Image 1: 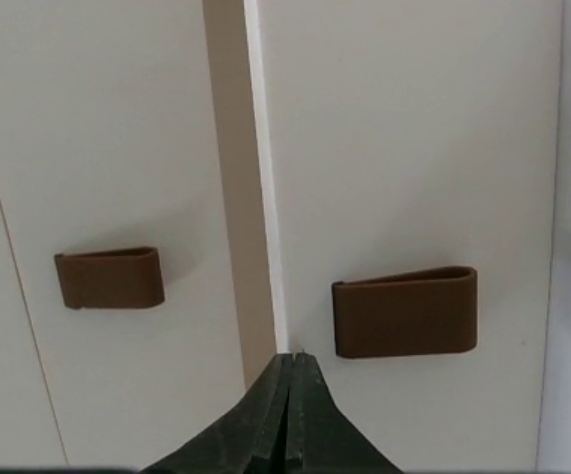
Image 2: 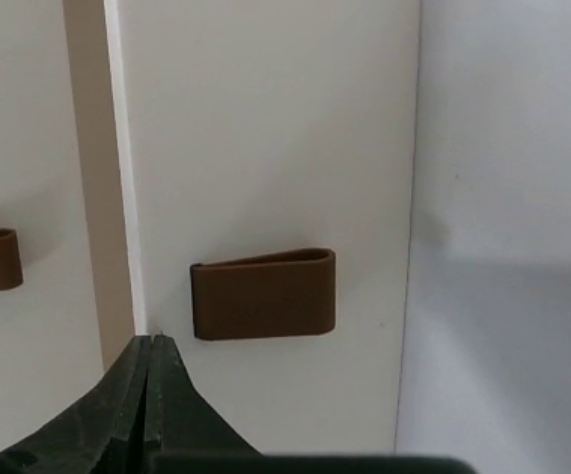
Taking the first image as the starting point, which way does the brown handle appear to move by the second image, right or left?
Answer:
left
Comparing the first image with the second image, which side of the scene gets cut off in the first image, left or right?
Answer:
right
